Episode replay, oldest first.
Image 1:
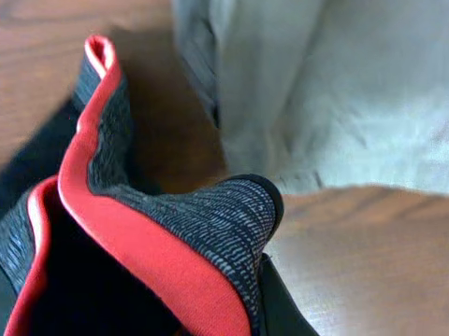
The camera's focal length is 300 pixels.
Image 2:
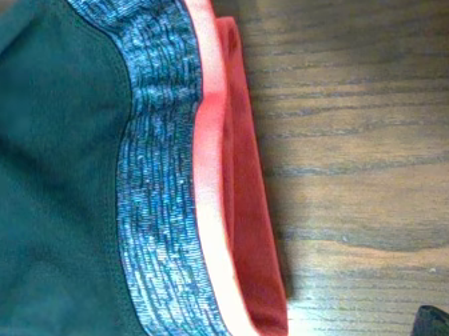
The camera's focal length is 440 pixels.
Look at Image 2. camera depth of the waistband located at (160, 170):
0.169m
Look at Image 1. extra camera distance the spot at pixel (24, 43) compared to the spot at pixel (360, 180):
0.077m
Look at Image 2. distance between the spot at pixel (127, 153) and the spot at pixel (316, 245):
0.097m
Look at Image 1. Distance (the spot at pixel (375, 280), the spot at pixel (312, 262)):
0.057m
